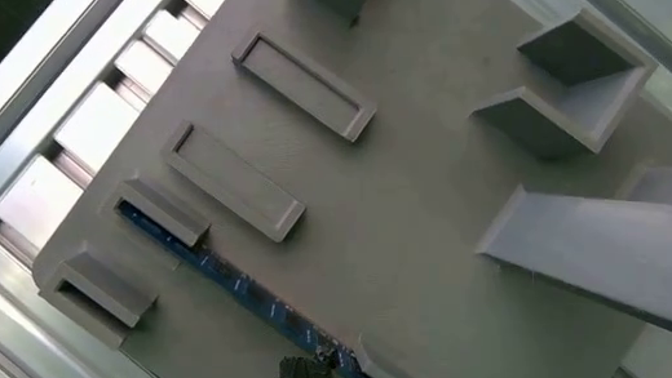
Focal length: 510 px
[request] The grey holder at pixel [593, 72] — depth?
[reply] 19 cm
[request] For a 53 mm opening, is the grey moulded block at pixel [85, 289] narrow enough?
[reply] Yep
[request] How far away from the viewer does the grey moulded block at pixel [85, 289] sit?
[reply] 18 cm
